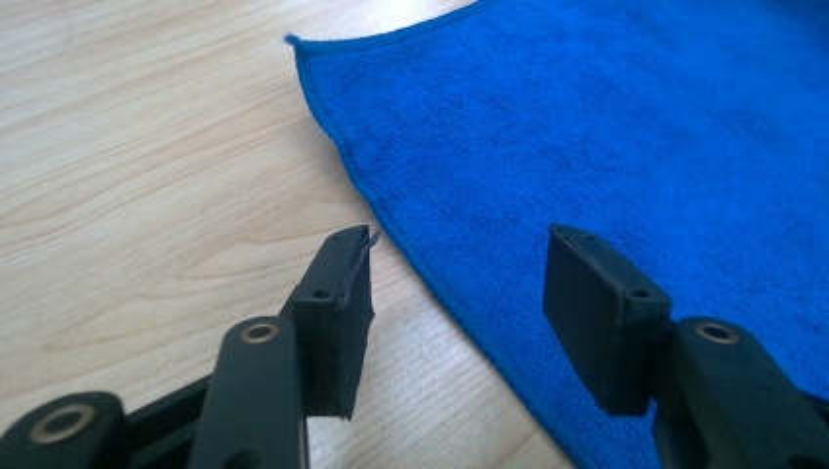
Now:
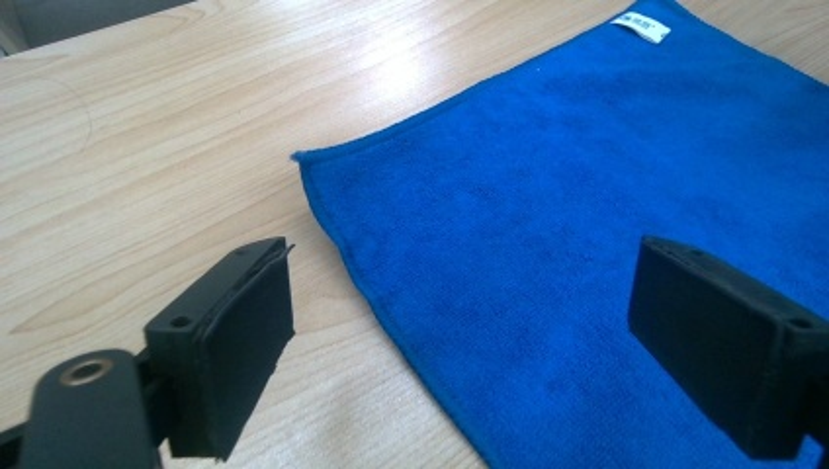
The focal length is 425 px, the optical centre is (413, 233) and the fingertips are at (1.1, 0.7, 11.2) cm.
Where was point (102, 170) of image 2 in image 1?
[81, 75]
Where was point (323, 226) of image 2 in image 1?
[320, 122]
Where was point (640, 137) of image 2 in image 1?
[668, 50]
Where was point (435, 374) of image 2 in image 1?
[442, 278]
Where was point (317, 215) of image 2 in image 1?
[314, 111]
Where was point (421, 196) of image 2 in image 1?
[428, 104]
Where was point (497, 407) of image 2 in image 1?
[511, 313]
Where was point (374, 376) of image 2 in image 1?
[375, 280]
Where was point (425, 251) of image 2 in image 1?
[432, 157]
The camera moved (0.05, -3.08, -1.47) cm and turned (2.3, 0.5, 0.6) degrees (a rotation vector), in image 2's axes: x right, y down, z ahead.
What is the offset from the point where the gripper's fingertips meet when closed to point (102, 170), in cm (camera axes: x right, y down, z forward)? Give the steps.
Match in image 1: (81, 75)
Lens distortion: small
Without the rotation = (81, 75) rotated by (-2.3, -0.5, -0.6) degrees = (78, 97)
Shift in y = 97 - 170 = -73 px
Pixels from centre = 97 - 233 = -136 px
Depth = (focal length * move down - pixels from centre * move ahead) / shift = (425 * (-3.08) - (-136) * (-1.47)) / (-73) = (-1309 - 199.92) / (-73) = -1508.92 / (-73) = 20.7 cm
Right of the camera ≈ -15.3 cm
Down from the camera ≈ -3.1 cm
From the fingertips = (right, down, depth) - fingertips = (-15.3, -3.1, 20.7) - (1.1, 0.7, 11.2) = (-16.4, -3.8, 9.5) cm
Would closing now pinch that exact spot? no
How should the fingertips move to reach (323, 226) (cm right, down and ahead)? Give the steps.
Match in image 1: (320, 122)
Lens distortion: small
Without the rotation = (320, 122) rotated by (-2.3, -0.5, -0.6) degrees = (316, 141)
Shift in y = 141 - 226 = -85 px
Pixels from centre = 141 - 233 = -92 px
Depth = (focal length * move down - pixels from centre * move ahead) / shift = (425 * (-3.08) - (-92) * (-1.47)) / (-85) = (-1309 - 135.24) / (-85) = -1444.24 / (-85) = 17.0 cm
Right of the camera = (x - centre x) * depth / focal length = (323 - 413) * 17.0 / 425 = -3.6 cm
Down from the camera = (y - centre y) * depth / focal length = (226 - 233) * 17.0 / 425 = -0.3 cm
From the fingertips = (right, down, depth) - fingertips = (-3.6, -0.3, 17.0) - (1.1, 0.7, 11.2) = (-4.7, -1.0, 5.8) cm
Would closing now pinch that exact spot? no
